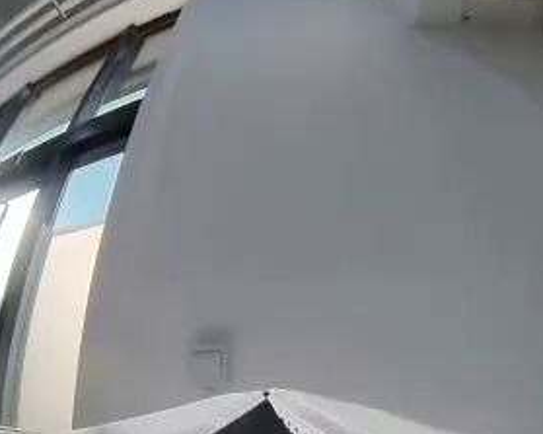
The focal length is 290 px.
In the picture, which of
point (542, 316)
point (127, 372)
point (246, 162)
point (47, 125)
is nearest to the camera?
point (542, 316)

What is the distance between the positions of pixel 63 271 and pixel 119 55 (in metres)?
2.197

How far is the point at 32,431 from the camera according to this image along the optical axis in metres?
0.855

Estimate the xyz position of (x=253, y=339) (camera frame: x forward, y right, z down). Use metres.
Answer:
(0.574, -0.037, 0.254)

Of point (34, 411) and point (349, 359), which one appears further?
point (34, 411)

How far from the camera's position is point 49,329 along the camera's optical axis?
1103 mm

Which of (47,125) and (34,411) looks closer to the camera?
(34,411)

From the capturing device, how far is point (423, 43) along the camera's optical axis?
0.974m

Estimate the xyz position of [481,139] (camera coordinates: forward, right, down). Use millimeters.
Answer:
(698, 570, -223)

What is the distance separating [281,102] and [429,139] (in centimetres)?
47.5

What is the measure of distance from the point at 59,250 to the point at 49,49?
293.2 cm

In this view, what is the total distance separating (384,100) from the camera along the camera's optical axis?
0.850 meters

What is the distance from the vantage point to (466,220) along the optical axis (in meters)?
0.593

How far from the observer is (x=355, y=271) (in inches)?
23.62

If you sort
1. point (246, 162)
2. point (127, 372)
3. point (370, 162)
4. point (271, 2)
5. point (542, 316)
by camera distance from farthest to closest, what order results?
1. point (271, 2)
2. point (246, 162)
3. point (370, 162)
4. point (127, 372)
5. point (542, 316)

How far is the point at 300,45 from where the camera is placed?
1.118 m

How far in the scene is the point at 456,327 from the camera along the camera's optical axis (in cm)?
48.4

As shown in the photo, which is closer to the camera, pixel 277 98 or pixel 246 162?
pixel 246 162

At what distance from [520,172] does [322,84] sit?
654 millimetres

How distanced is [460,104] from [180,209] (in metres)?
0.886

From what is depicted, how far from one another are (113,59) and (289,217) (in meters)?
2.666

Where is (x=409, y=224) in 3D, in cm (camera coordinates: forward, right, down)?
(62.4, 31.0, 1.4)

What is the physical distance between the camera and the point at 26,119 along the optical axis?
2.665 metres
